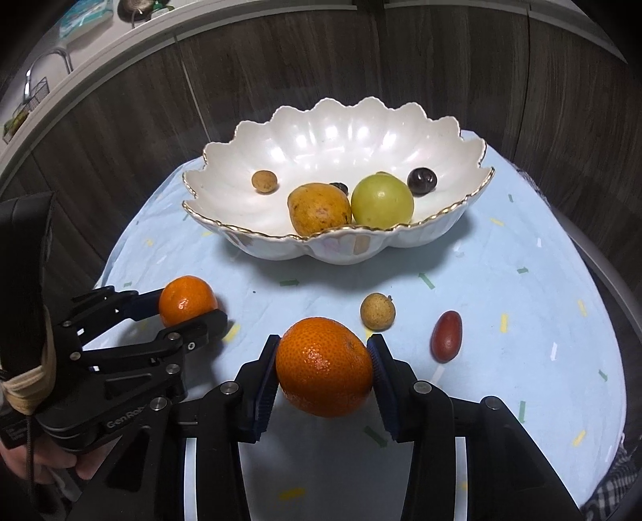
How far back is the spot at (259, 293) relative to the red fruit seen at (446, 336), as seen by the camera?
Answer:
56 mm.
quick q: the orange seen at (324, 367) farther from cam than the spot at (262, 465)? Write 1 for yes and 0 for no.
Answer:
0
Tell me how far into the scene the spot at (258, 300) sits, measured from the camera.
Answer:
179 mm.
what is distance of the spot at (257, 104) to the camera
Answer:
416 mm.
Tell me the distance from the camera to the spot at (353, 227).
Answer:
112 mm.
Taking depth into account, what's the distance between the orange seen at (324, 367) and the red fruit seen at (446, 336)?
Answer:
82 mm.
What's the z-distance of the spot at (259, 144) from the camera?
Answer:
273 mm.
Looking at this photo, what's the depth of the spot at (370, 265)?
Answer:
185 mm.
